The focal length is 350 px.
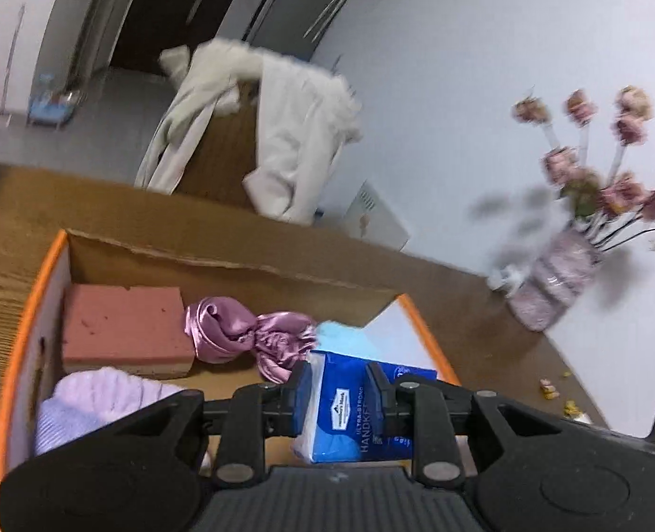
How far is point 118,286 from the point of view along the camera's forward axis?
246 mm

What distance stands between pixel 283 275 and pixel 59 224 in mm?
257

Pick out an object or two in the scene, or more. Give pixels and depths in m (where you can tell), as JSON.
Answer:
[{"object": "orange-edged cardboard box", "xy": [32, 313]}, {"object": "purple satin cloth", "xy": [247, 337], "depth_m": 0.264}, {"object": "wooden table", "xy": [473, 308], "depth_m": 0.614}, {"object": "pink sponge block", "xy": [124, 330], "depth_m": 0.221}, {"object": "chair", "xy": [219, 157], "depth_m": 0.912}, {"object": "lilac knitted cloth", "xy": [96, 398], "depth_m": 0.159}]

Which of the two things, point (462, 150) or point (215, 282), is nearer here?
point (215, 282)

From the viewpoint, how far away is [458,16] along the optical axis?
1148 millimetres

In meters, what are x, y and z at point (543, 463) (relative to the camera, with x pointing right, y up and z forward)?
(0.042, -0.038, 0.052)

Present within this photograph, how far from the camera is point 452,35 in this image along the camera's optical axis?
117.2 centimetres

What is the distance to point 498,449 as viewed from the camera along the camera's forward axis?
2.50 inches

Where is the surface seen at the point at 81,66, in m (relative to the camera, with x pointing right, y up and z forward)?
(-2.483, 2.040, 2.470)

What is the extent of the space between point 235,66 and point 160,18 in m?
3.705

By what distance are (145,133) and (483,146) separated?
7.618 ft

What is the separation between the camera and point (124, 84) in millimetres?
2938

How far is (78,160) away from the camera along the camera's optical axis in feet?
5.328

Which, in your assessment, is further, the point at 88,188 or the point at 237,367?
the point at 88,188

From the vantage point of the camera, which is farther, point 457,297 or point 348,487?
point 457,297

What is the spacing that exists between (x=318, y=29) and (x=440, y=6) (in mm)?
1410

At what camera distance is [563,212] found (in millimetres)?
736

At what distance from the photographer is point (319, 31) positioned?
2364mm
